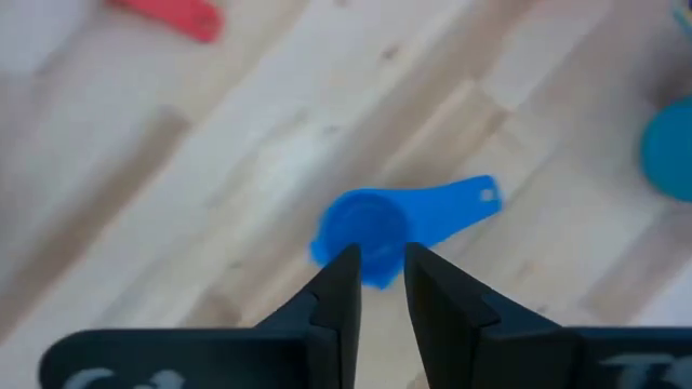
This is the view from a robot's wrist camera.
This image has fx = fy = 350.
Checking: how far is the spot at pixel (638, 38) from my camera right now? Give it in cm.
Relative to the camera, the spot at pixel (638, 38) sits at a depth of 26.7 cm.
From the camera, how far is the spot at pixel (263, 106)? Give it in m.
From where the picture was taken, the spot at pixel (263, 106) is about 0.277 m away.
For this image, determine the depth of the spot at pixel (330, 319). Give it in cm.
The spot at pixel (330, 319) lies at roughly 6.1 cm from the camera.
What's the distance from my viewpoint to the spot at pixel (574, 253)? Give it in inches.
The camera is separated from the spot at pixel (574, 253) by 10.6 in.
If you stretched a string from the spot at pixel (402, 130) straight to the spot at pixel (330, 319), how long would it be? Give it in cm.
The straight-line distance between the spot at pixel (402, 130) and the spot at pixel (330, 319) is 22.9 cm.
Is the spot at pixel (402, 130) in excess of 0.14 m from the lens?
yep
